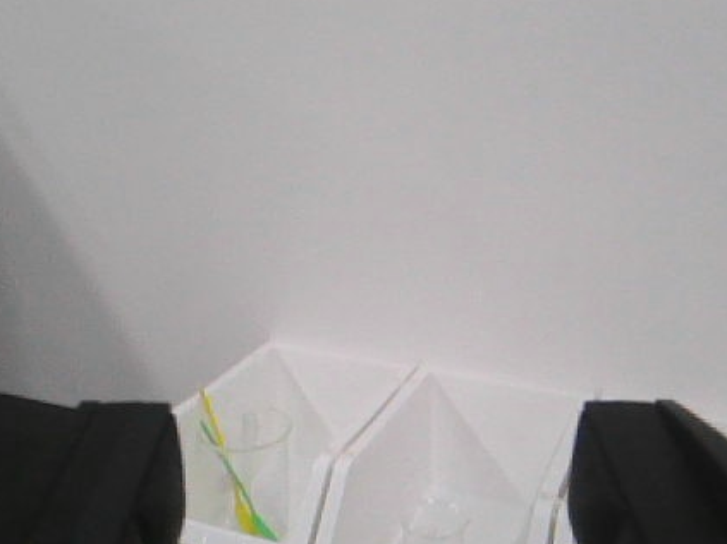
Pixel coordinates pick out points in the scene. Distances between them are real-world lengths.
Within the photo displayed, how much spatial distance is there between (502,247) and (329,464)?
238 millimetres

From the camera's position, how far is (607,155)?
2.182ft

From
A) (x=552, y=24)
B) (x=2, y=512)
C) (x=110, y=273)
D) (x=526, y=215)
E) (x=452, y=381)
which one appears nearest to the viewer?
(x=2, y=512)

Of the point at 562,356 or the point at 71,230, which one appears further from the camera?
the point at 71,230

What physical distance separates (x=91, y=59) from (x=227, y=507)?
449 millimetres

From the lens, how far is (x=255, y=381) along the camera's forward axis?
78.4 centimetres

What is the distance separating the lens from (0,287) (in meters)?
0.962

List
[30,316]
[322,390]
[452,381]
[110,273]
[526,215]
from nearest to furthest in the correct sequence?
[526,215] → [452,381] → [322,390] → [110,273] → [30,316]

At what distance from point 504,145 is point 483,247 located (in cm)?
9.1

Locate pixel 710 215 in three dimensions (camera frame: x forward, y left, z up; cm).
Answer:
(64.8, -26.6, 4.4)

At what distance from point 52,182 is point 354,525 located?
0.502m

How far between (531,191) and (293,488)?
31.9 centimetres

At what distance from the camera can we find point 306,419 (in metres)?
0.825

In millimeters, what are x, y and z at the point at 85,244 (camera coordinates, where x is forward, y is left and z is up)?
(898, 293, 29)

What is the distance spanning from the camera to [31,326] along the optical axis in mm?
960

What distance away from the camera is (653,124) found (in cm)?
64.6

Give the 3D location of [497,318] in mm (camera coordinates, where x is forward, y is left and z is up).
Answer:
(739, -117, -40)

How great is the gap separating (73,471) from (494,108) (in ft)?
2.065

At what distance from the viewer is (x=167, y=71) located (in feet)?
2.628

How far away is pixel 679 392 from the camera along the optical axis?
27.42 inches

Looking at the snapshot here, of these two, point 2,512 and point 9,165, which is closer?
point 2,512

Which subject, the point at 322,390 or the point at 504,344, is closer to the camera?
the point at 504,344

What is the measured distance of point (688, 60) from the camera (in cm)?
62.4
